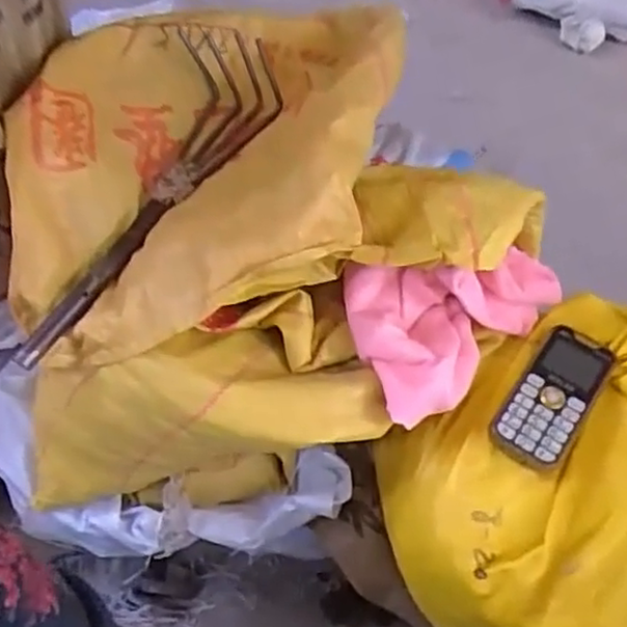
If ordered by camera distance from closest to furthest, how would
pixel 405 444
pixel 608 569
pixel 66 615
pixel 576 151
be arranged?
1. pixel 66 615
2. pixel 608 569
3. pixel 405 444
4. pixel 576 151

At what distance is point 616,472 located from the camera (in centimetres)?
55.0

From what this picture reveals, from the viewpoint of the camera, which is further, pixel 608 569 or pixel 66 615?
pixel 608 569

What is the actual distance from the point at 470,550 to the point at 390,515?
0.075 meters

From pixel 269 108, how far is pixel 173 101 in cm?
8.9

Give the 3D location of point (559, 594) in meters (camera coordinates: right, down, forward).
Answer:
(0.177, 0.202, 0.518)

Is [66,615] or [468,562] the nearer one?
[66,615]

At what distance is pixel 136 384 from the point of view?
0.539 meters

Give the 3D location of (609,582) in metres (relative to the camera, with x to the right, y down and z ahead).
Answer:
(0.212, 0.193, 0.514)

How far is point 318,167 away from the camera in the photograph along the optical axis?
0.496m

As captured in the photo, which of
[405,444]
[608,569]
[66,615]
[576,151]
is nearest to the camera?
[66,615]

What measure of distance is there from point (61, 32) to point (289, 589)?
0.693m

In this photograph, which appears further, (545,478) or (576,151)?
(576,151)

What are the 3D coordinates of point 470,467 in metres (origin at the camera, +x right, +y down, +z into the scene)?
(0.122, 0.120, 0.559)

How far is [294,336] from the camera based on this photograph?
567mm

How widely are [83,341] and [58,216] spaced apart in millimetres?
98

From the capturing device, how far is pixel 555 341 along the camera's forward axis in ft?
1.954

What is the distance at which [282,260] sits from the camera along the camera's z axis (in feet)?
1.608

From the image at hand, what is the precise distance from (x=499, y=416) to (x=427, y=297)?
0.368 feet

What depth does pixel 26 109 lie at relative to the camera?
55.8 centimetres

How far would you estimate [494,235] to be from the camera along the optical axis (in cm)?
51.7

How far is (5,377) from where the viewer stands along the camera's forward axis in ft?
2.149

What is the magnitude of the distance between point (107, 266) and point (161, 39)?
223mm
